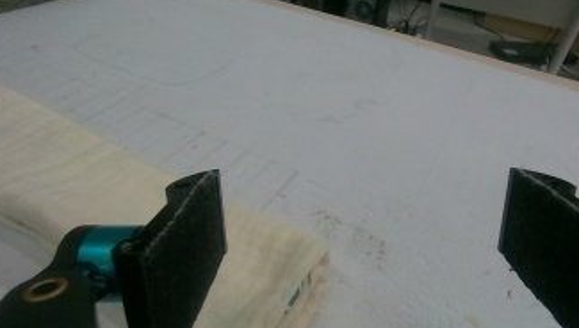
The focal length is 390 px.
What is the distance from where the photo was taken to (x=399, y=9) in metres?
2.487

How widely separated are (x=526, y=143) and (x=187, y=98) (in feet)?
0.887

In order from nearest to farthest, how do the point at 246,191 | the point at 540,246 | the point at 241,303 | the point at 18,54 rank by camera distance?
the point at 540,246
the point at 241,303
the point at 246,191
the point at 18,54

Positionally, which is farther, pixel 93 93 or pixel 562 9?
pixel 562 9

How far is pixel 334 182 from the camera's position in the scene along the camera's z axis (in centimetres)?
24.7

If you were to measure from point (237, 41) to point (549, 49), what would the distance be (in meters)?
2.152

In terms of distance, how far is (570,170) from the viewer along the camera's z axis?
0.265 m

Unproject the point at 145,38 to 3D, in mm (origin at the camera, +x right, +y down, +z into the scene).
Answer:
(-144, -126, 407)

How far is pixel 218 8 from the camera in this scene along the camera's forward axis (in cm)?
48.5

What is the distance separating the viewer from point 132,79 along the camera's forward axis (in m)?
0.340

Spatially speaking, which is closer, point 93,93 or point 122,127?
point 122,127

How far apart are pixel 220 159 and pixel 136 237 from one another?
0.191m

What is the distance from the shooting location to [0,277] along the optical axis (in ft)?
0.624

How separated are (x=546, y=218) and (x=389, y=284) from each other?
121 millimetres

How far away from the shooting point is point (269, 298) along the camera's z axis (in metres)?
0.158

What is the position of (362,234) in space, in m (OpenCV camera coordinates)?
(0.042, 0.040, 0.215)

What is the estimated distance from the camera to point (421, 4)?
2.688m

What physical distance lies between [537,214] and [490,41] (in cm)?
246.1

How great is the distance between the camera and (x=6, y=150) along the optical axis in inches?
9.22

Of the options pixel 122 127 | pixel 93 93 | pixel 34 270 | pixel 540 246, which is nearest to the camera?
pixel 540 246

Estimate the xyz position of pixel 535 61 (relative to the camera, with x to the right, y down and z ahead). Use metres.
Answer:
(1.285, -0.537, 1.931)

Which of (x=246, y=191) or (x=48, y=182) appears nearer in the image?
(x=48, y=182)

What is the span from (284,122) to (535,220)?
0.228 metres
